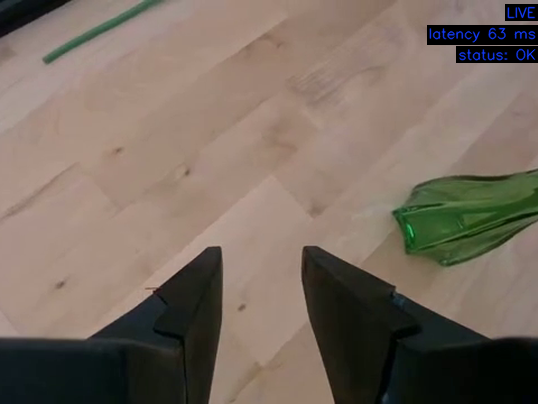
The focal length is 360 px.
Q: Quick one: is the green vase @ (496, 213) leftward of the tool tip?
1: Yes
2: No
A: 2
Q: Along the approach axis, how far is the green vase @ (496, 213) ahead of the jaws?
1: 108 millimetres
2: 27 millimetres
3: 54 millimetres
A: 1
